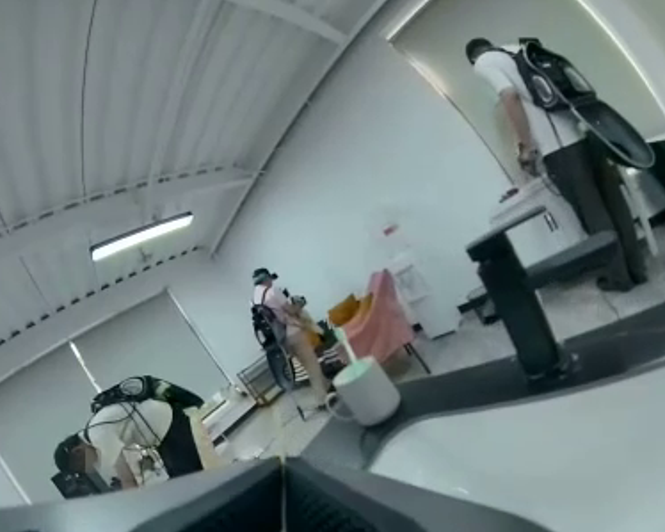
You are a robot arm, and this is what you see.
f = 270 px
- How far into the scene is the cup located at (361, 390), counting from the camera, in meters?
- Approximately 0.384 m
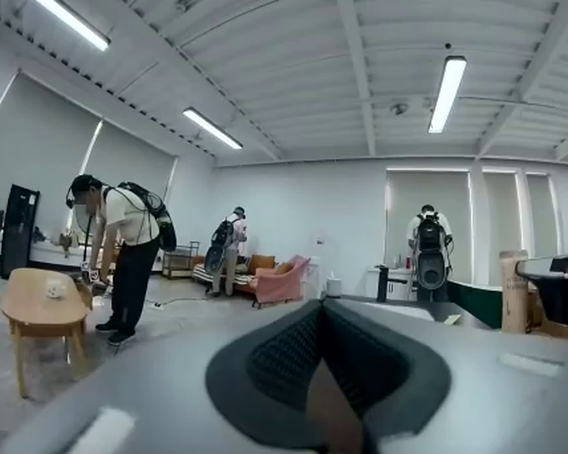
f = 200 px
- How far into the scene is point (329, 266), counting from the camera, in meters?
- Approximately 3.467 m
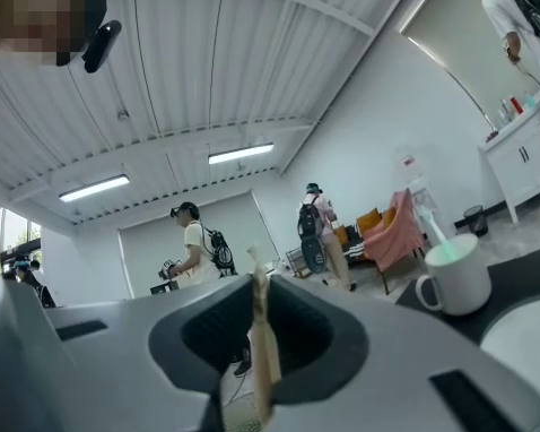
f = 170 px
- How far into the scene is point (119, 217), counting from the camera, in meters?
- Approximately 3.161 m
